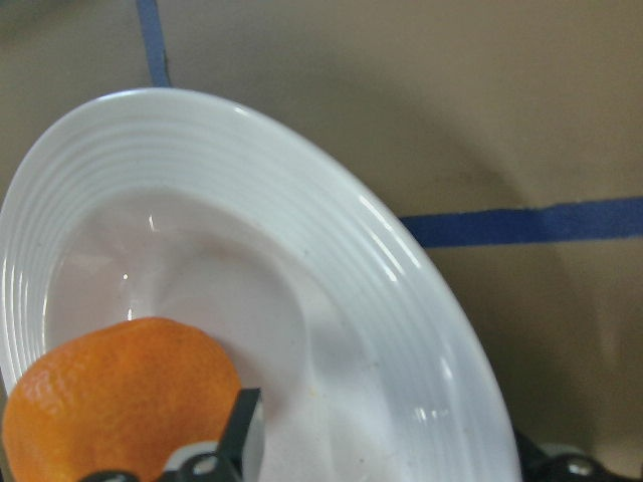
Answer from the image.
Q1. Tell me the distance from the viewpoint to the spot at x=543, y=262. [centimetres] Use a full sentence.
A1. The distance from the camera to the spot at x=543, y=262 is 12.1cm.

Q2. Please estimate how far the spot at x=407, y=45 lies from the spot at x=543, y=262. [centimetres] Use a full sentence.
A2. The Euclidean distance from the spot at x=407, y=45 to the spot at x=543, y=262 measures 6.8cm.

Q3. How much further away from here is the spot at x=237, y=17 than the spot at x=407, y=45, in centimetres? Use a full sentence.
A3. With the spot at x=407, y=45 set to zero depth, the spot at x=237, y=17 sits at 2.5cm.

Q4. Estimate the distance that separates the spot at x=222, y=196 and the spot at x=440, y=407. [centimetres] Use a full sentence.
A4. distance from the spot at x=222, y=196 to the spot at x=440, y=407 is roughly 8.2cm

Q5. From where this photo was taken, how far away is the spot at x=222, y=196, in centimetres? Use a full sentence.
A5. The camera sees the spot at x=222, y=196 at a depth of 13.6cm.

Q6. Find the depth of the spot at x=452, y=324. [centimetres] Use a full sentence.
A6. The distance from the camera to the spot at x=452, y=324 is 10.5cm.

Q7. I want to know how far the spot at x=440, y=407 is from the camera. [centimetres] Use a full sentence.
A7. In this image, the depth of the spot at x=440, y=407 is roughly 11.1cm.

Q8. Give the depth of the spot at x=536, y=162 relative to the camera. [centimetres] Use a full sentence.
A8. The camera is separated from the spot at x=536, y=162 by 11.7cm.

